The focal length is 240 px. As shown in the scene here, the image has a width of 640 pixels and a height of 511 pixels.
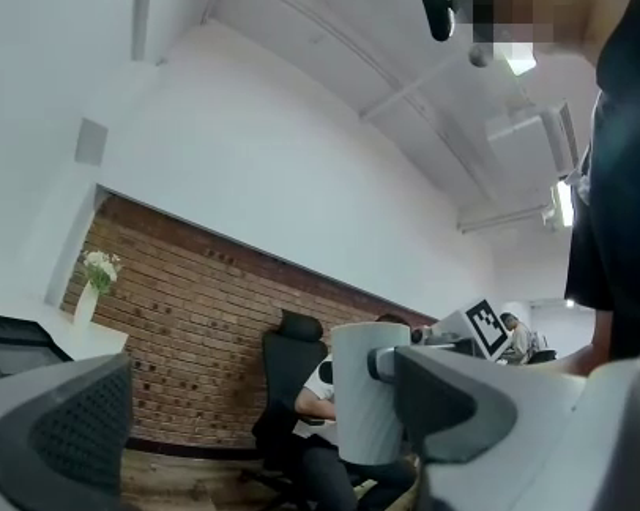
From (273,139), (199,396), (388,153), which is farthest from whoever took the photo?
(388,153)

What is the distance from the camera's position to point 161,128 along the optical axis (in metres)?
1.033

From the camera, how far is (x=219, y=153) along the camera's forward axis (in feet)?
4.084

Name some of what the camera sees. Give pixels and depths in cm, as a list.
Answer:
- red brick wall (194, 317): 119.3 cm

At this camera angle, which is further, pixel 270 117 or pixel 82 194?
pixel 270 117

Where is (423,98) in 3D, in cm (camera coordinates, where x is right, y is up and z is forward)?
(99.8, 140.5, 191.9)

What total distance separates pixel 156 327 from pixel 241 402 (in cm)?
71.6

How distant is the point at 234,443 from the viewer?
4.091ft

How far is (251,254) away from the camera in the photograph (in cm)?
144.2

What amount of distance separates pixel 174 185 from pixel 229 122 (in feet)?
1.836

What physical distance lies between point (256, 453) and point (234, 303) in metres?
1.061

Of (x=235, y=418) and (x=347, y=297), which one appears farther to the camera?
(x=347, y=297)

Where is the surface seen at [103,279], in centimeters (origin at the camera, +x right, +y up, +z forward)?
(-81.9, -10.6, 68.0)

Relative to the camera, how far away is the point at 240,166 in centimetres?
132.0

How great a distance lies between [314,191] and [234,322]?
1.028 metres

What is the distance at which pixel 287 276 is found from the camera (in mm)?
1593

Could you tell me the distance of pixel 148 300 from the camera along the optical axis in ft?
3.431

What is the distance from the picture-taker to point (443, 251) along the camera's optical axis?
2.785m
